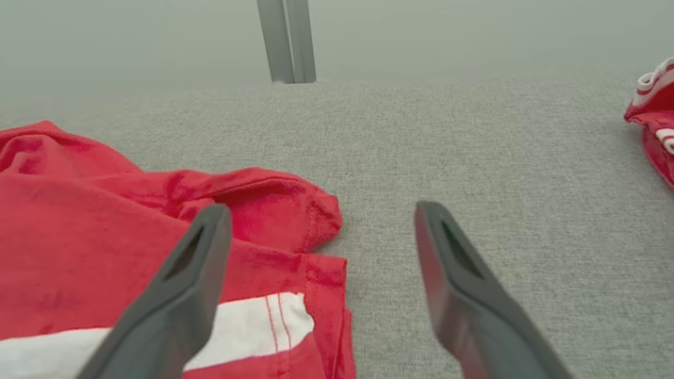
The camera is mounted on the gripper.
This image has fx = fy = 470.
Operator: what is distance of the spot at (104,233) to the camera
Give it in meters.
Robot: ~0.191 meters
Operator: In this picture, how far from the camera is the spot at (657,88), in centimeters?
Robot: ~28.7 centimeters
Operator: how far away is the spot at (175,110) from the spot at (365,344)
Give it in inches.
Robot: ~11.1 inches
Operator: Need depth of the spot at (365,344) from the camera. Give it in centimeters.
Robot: ~19.5 centimeters
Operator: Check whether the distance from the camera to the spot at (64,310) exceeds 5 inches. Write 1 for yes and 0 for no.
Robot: 1
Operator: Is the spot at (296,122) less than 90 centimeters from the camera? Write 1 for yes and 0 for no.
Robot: 1
